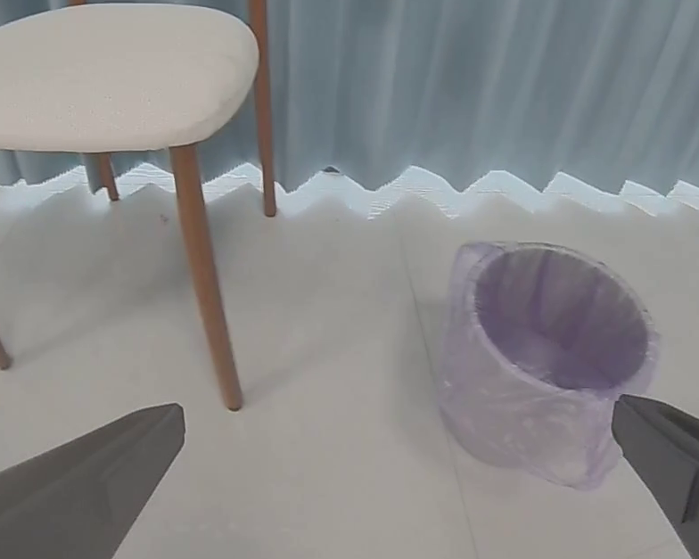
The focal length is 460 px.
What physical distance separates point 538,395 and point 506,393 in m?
0.031

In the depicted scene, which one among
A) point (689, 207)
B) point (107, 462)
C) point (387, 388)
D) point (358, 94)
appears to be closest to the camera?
point (107, 462)

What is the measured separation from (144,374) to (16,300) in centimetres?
29.6

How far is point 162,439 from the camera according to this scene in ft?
0.307

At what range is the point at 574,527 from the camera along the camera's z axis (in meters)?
0.544

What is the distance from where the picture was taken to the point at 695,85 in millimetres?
866

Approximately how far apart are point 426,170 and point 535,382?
2.259 feet

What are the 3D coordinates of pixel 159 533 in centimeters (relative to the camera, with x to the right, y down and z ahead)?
(-22.9, 31.3, 52.3)

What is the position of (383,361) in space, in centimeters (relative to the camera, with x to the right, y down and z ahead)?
(5.2, 12.7, 71.8)

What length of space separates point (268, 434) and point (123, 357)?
256 mm

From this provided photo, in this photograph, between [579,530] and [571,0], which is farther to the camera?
[571,0]

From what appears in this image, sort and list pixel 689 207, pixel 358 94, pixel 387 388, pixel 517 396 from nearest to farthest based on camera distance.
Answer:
1. pixel 517 396
2. pixel 387 388
3. pixel 358 94
4. pixel 689 207

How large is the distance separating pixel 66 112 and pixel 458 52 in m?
0.734

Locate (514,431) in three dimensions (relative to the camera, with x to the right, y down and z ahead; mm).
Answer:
(161, 157, 444)

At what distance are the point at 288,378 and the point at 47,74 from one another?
0.501 m

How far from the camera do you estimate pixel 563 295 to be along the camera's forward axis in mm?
585

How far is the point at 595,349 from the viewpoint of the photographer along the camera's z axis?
0.554m

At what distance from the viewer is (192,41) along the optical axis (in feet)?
1.467

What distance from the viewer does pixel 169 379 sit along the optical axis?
67.0 centimetres

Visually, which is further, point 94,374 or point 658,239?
point 658,239

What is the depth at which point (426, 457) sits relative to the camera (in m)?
0.617

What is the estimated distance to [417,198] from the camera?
101.5 cm
